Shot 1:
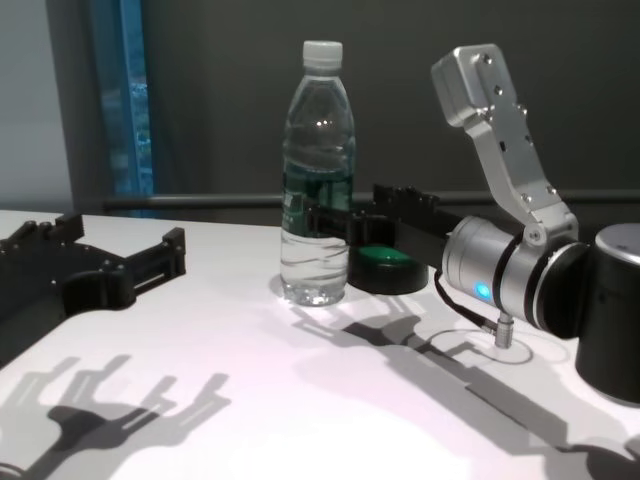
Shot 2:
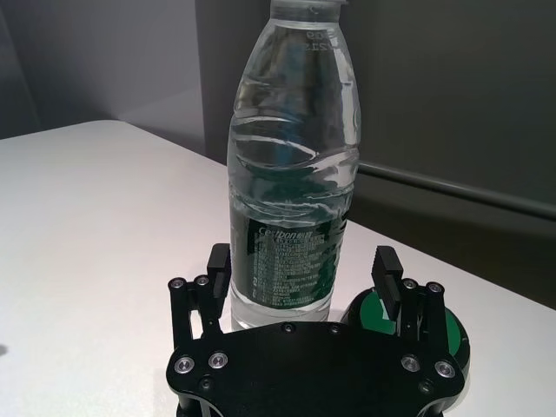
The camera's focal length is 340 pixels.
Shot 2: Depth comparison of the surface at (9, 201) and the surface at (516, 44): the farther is the surface at (516, 44).
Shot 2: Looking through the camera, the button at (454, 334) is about 21.1 cm away.
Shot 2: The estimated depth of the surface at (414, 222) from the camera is 77.9 cm.
